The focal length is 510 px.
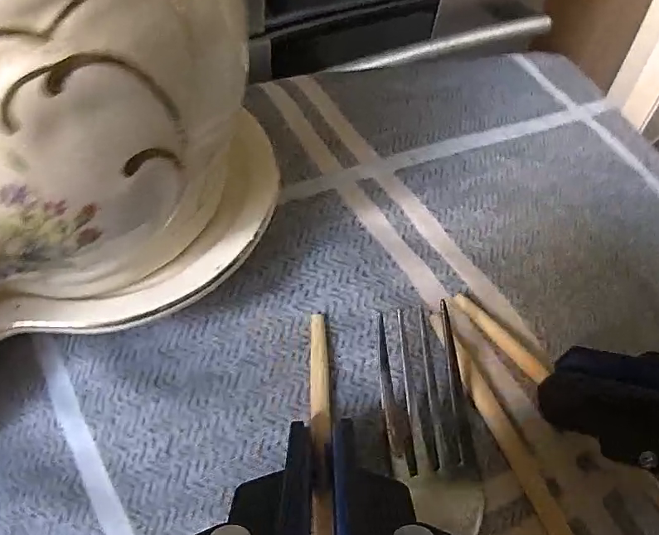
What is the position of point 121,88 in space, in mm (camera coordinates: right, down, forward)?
(-33, -29, 73)

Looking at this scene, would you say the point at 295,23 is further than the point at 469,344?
Yes

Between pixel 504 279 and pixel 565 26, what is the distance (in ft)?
3.09

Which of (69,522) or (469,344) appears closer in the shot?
(69,522)

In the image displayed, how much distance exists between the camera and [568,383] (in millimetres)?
124

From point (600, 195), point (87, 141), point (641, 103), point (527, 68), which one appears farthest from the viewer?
point (641, 103)

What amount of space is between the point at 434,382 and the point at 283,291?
51 millimetres

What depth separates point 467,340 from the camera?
14.5cm

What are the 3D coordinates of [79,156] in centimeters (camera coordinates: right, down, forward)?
(-4.1, -1.9, 7.6)

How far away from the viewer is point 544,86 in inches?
8.97

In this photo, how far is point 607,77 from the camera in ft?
2.99

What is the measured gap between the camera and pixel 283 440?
4.94 inches

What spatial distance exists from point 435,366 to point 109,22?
0.385 feet

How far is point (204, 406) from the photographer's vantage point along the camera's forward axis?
128 mm

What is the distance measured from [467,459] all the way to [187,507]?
0.243ft

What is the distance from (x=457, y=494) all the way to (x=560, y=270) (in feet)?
0.28

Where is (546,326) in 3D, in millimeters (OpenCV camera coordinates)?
(69, 18, 151)

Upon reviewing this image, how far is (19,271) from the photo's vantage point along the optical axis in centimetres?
9.7

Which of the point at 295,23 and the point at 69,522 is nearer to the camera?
the point at 69,522

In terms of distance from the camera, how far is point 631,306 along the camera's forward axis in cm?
15.8

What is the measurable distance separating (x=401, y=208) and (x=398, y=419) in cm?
7.4

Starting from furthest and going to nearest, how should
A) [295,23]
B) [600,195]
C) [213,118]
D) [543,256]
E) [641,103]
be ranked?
1. [641,103]
2. [295,23]
3. [600,195]
4. [543,256]
5. [213,118]

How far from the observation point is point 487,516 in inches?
4.59
